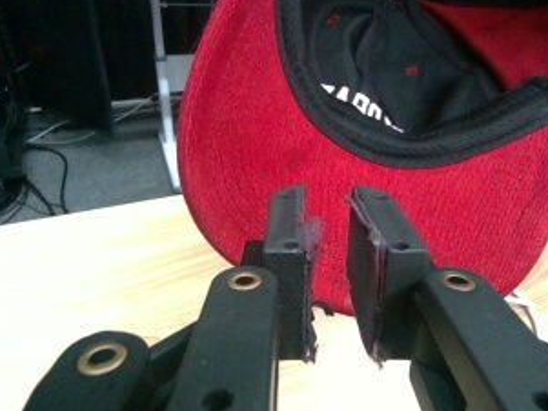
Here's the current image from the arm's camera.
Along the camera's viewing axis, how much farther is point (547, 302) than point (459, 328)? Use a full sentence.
Compared with point (459, 328), point (547, 302) is farther from the lens by 32.9 cm.
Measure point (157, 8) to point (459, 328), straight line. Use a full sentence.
Measured point to point, point (157, 8) and point (459, 328) are 156.6 cm apart.
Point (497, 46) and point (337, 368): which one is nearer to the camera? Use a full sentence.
When point (497, 46) and point (337, 368) are compared by distance to the camera, the closer is point (497, 46).
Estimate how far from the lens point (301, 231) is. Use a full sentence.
The range from the camera to point (301, 231) is 8.4 cm.
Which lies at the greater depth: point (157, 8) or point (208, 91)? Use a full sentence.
Checking point (157, 8) against point (208, 91), the farther from the camera turns out to be point (157, 8).
